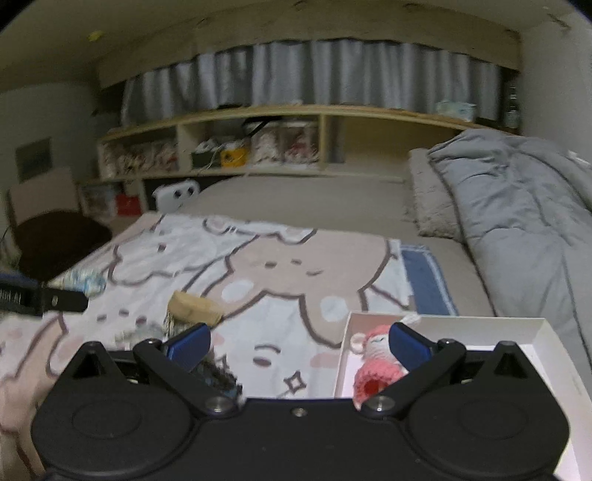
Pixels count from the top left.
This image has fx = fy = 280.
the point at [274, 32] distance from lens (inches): 42.0
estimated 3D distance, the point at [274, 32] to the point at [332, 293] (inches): 54.2
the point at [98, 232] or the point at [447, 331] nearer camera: point at [447, 331]
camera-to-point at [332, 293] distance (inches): 18.0
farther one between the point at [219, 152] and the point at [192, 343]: point at [219, 152]
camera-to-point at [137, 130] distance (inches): 46.2
